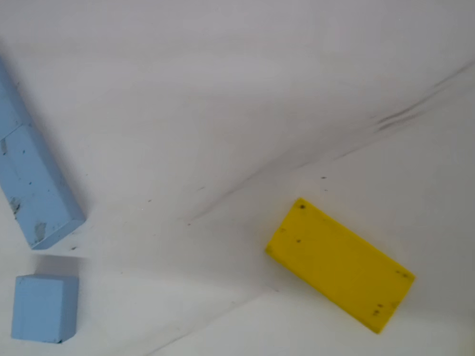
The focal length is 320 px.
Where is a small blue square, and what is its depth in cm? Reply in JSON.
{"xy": [44, 307], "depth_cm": 16.6}
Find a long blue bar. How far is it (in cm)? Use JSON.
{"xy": [14, 143], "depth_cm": 17.8}
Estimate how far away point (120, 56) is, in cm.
19.1
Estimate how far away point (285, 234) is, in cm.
15.2
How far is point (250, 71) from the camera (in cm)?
17.8
